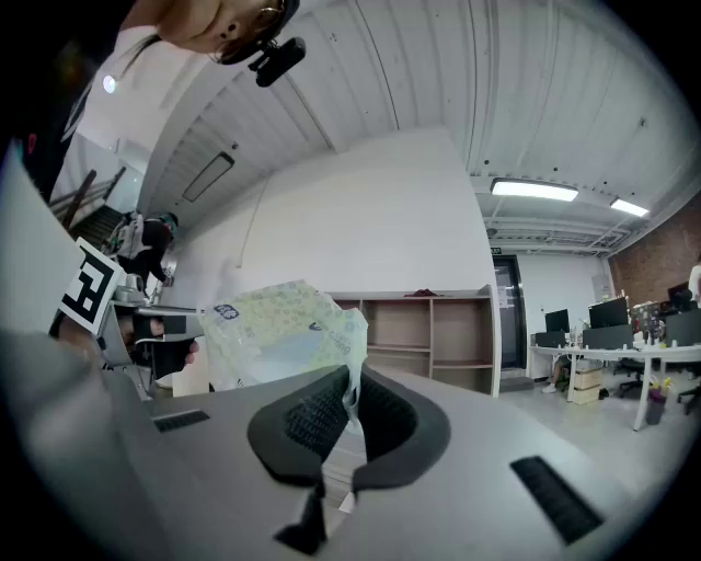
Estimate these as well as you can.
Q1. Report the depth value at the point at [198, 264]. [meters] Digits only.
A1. 1.939

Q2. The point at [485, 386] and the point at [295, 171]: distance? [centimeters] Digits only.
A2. 234.1

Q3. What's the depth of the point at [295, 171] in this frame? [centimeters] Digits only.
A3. 161.2

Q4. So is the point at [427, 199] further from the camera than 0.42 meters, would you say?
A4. yes

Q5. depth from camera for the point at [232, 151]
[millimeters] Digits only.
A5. 1399

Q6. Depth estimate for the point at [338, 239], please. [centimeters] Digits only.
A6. 109.7

